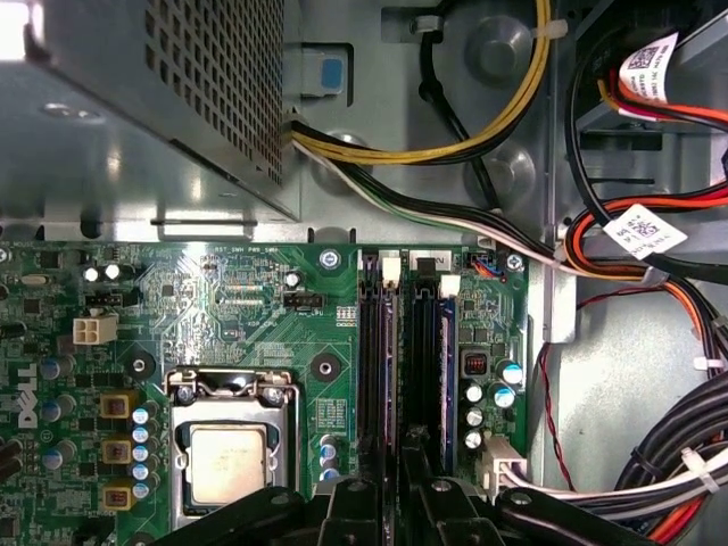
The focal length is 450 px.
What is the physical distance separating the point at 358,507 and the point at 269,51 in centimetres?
12.1

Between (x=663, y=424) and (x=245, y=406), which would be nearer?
(x=663, y=424)

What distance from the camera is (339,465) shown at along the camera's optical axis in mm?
179

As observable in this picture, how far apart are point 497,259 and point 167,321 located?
0.436ft

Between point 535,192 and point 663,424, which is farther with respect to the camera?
point 535,192

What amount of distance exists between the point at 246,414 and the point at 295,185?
9.1 centimetres

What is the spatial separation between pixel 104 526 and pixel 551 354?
0.648 feet

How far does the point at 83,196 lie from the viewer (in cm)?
11.5

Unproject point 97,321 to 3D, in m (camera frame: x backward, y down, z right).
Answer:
(-0.168, 0.016, -0.100)

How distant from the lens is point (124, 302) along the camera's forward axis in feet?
0.585

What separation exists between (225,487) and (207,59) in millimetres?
157

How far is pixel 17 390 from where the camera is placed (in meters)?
0.181

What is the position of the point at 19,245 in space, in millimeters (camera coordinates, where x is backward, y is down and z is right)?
(-180, -14, -138)

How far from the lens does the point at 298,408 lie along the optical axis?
17.8 cm

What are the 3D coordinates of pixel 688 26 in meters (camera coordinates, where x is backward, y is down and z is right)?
(-0.114, -0.064, 0.083)

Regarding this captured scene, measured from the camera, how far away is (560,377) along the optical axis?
19.2 cm

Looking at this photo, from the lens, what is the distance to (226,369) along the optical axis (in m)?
0.179

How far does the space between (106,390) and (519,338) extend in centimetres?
16.6

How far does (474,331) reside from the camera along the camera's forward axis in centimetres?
17.6

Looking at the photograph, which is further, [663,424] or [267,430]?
[267,430]

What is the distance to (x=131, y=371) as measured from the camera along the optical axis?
0.590 feet
